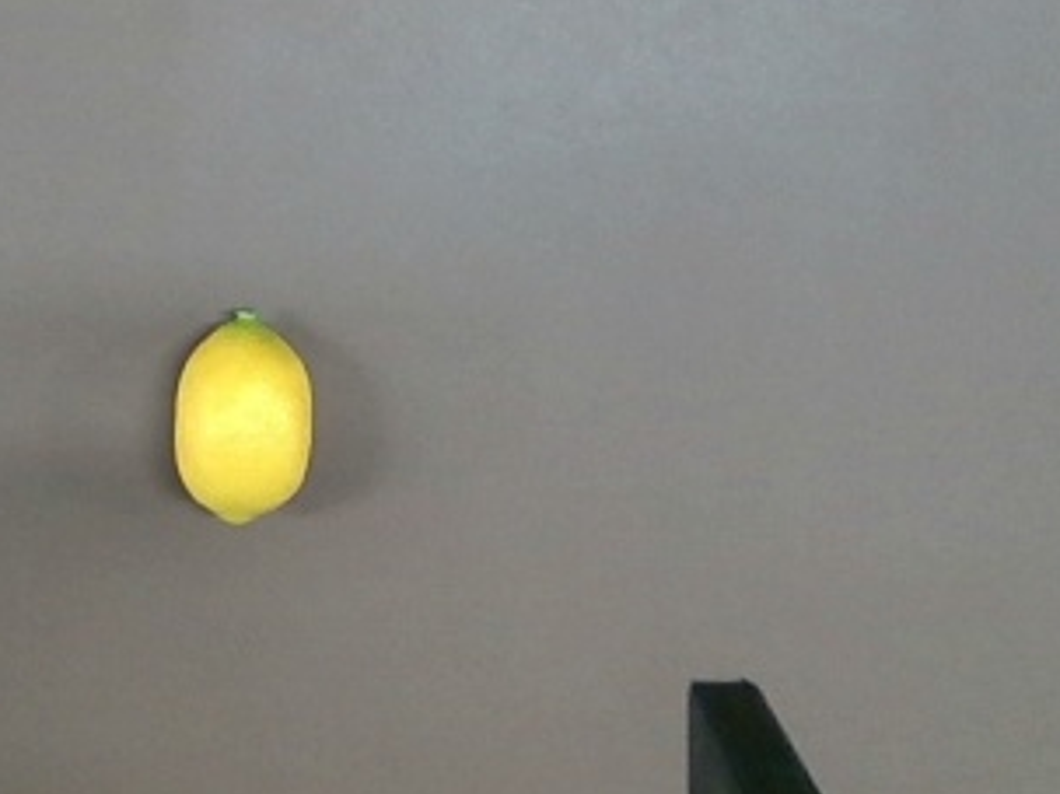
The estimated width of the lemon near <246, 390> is 6 cm.
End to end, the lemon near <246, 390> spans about 9 cm.
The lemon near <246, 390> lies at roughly 58 cm from the camera.
